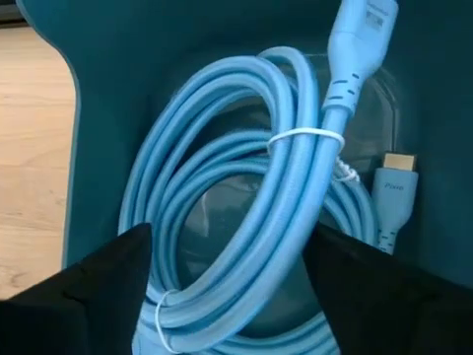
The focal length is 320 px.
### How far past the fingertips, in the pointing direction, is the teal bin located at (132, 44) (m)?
0.08 metres

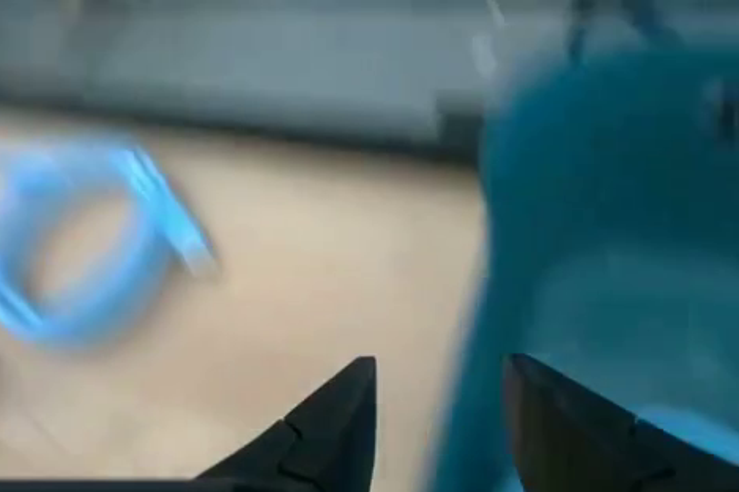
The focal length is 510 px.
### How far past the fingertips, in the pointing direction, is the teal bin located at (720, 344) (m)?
0.10 metres

